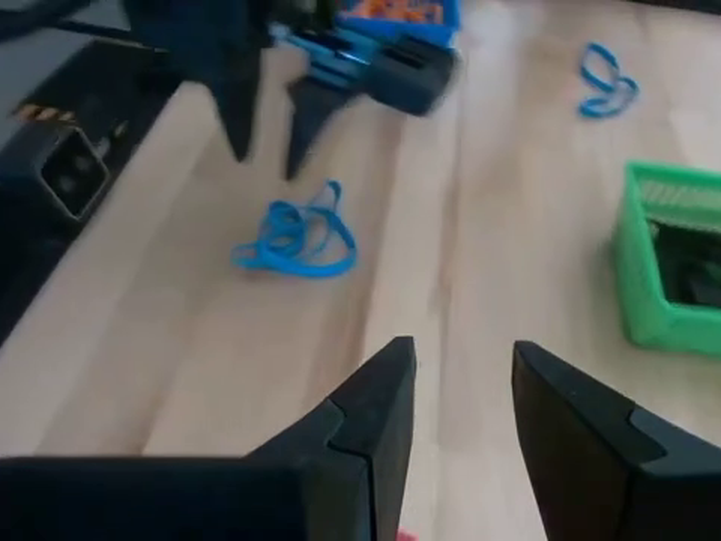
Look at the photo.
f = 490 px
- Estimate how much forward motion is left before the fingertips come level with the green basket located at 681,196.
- 22 cm.
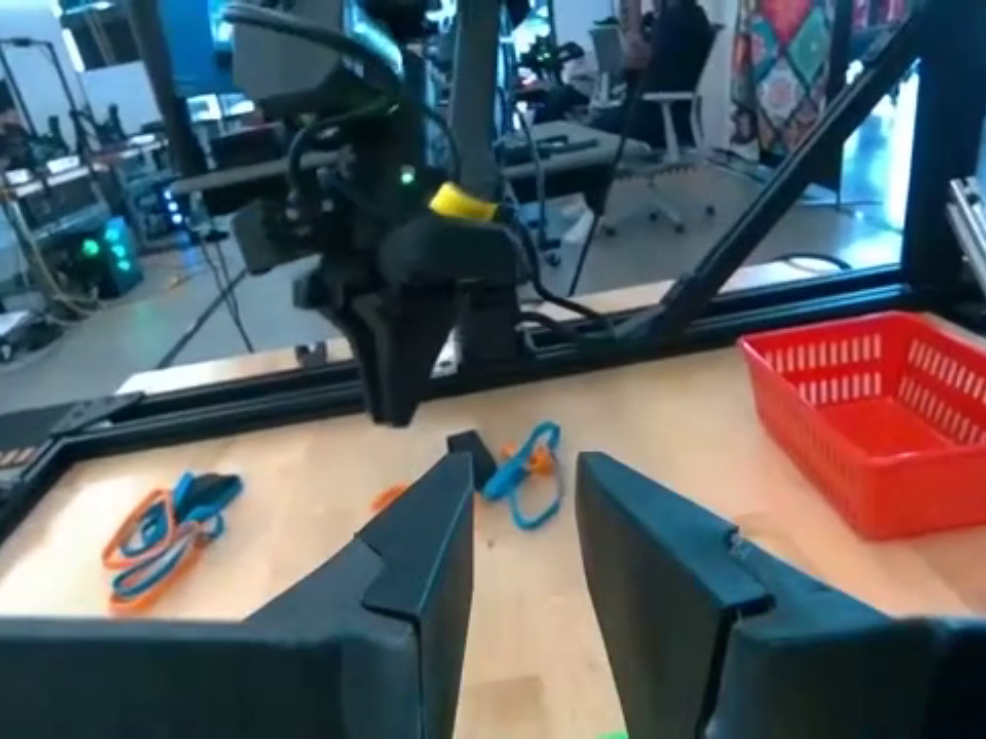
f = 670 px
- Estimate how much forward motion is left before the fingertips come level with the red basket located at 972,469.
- 17 cm.
